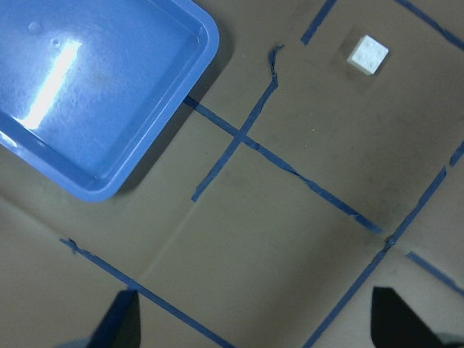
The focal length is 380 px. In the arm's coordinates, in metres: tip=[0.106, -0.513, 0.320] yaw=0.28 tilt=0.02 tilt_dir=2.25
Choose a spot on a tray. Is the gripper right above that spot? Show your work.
Tray: pixel (84, 55)
Going straight down, the gripper lands at: (238, 187)
Gap right in the image ≈ -0.186 m
Gap up in the image ≈ 0.168 m
Image right, in the arm's axes = (cos(yaw), sin(yaw)) = (cos(0.28), sin(0.28)) = (0.961, 0.276)
Image up, in the arm's axes = (-sin(yaw), cos(yaw)) = (-0.276, 0.961)
Move = gap right × image right + gap up × image up = -0.186 × (0.961, 0.276) + 0.168 × (-0.276, 0.961) = (-0.225, 0.110) m
Target = tip + move = (0.106, -0.513) + (-0.225, 0.110) = (-0.119, -0.403) m
Length of the move = √((-0.225)² + 0.110²) = 0.250 m
Lined up (within 0.02 m)? 0.250 ≥ 0.02, so no
